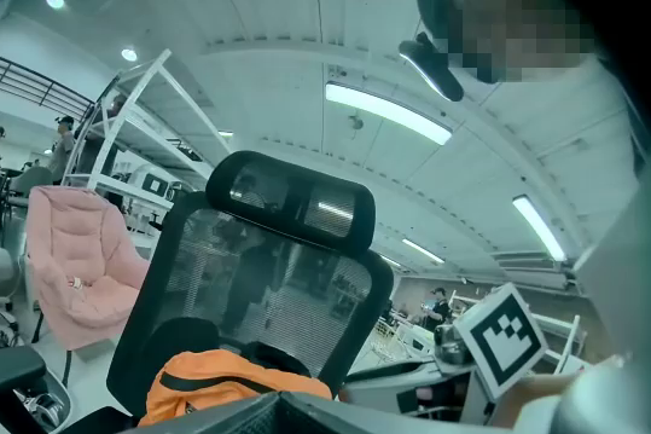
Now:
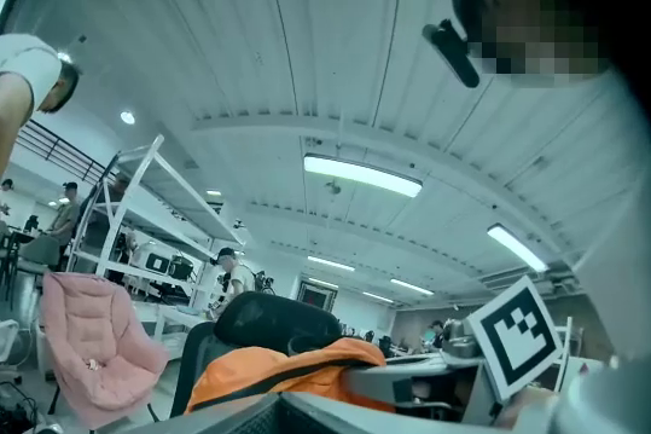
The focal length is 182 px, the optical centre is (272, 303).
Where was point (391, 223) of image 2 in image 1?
[413, 175]
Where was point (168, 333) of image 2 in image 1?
hidden
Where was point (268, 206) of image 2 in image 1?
[281, 142]
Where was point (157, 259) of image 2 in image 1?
[155, 180]
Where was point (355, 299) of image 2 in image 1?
hidden
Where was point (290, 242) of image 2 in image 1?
hidden
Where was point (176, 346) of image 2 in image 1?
hidden
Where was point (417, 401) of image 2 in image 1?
on the gripper
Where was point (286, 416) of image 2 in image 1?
on the gripper
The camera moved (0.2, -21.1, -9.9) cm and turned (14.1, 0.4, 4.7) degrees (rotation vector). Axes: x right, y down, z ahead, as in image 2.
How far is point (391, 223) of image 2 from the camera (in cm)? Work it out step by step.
In image 1: (413, 175)
Lens distortion: too large to triangulate
Estimated depth ≈ 248.1 cm
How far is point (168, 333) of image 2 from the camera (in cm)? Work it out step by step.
In image 1: hidden, so can't triangulate
Estimated depth ≈ 250.9 cm
